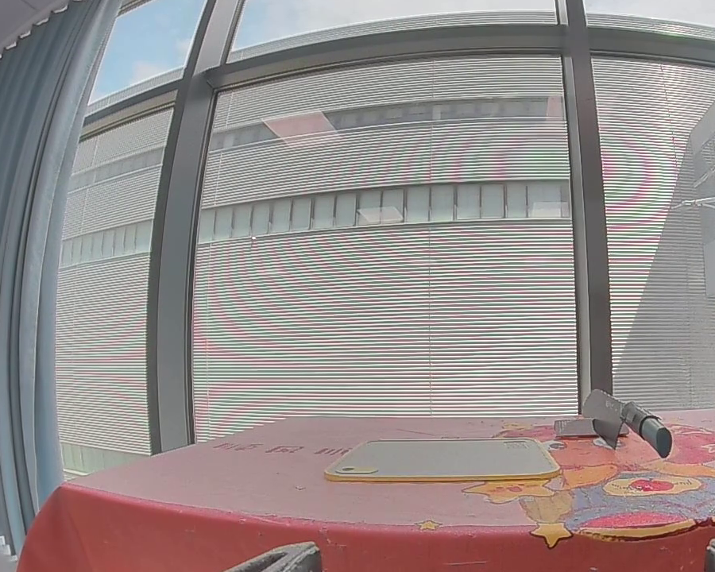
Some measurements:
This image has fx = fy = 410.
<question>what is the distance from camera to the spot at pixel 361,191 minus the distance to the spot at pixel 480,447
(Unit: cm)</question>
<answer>81.6 centimeters</answer>
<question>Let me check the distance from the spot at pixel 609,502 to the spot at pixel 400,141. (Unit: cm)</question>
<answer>120.5 centimeters</answer>
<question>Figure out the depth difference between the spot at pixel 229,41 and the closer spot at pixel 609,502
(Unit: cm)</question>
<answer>146.7 centimeters</answer>
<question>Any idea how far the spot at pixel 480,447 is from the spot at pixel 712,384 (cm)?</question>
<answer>85.9 centimeters</answer>
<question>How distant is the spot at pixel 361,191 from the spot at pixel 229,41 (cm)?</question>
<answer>102.7 centimeters</answer>
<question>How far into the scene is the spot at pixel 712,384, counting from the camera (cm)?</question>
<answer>81.5 centimeters</answer>
